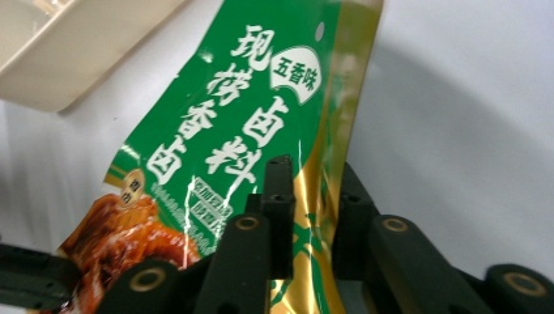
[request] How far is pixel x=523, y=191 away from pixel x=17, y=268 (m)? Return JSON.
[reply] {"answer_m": 0.226}
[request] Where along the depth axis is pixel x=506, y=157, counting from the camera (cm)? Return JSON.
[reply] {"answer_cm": 10.4}
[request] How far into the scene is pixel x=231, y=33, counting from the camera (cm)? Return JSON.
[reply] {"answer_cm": 16.2}
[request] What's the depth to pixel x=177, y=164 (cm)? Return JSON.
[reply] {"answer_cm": 15.1}
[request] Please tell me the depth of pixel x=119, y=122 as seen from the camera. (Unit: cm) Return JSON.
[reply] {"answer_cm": 19.6}
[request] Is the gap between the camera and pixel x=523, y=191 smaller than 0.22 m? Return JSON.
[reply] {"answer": true}
